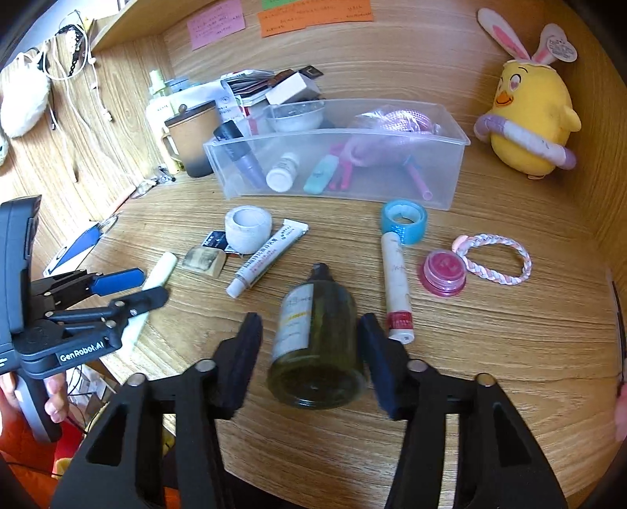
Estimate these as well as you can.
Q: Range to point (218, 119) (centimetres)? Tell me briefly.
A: The z-distance from the camera to point (218, 119) is 31.6 cm.
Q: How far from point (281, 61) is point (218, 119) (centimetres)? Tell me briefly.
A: A string stretched from point (218, 119) to point (281, 61) would measure 18.0 cm.
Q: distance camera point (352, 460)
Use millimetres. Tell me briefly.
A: Point (352, 460) lies at roughly 87 mm from the camera.
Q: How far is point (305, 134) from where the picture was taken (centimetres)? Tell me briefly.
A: The z-distance from the camera to point (305, 134) is 18.9 cm.
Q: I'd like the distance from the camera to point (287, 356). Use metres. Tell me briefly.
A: Measured from the camera, point (287, 356) is 0.085 m away.
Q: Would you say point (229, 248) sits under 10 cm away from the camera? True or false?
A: False
